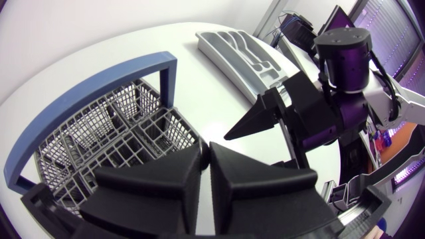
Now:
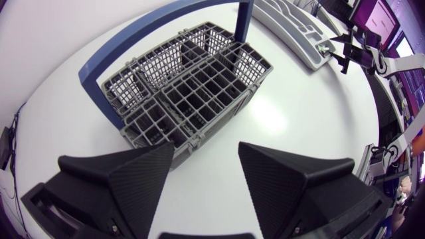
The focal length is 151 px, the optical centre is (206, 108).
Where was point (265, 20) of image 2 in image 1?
[215, 59]
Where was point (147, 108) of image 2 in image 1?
[69, 188]
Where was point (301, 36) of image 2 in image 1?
[255, 76]
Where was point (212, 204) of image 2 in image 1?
out of view
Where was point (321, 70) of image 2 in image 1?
hidden
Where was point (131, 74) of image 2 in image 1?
[54, 144]
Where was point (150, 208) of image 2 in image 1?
on the gripper
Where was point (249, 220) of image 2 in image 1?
out of view
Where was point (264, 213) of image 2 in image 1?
on the gripper
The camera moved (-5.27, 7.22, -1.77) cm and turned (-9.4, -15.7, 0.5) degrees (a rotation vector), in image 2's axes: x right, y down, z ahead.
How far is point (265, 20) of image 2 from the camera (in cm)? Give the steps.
In image 1: (215, 59)
Lens distortion: too large to triangulate
Estimated depth ≈ 42.5 cm
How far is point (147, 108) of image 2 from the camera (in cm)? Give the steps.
In image 1: (69, 188)
Lens distortion: too large to triangulate
Estimated depth ≈ 16.7 cm
